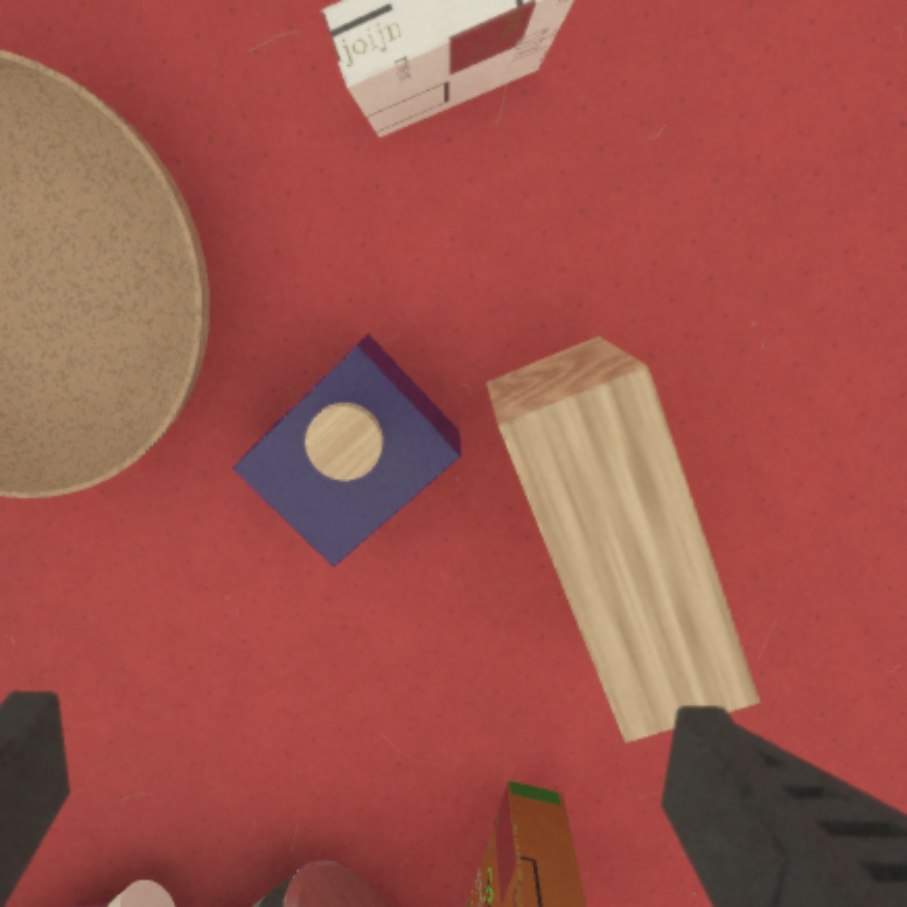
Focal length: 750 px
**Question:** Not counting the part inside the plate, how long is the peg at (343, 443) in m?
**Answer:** 0.006 m

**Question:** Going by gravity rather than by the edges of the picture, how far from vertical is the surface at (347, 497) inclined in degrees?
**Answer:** 90°

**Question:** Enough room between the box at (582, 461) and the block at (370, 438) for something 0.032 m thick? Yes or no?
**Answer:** no

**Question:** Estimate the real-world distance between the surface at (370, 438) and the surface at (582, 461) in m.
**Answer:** 0.070 m

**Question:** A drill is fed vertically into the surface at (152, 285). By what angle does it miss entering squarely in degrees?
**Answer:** 0°

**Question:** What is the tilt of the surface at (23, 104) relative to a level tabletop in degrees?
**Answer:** 43°

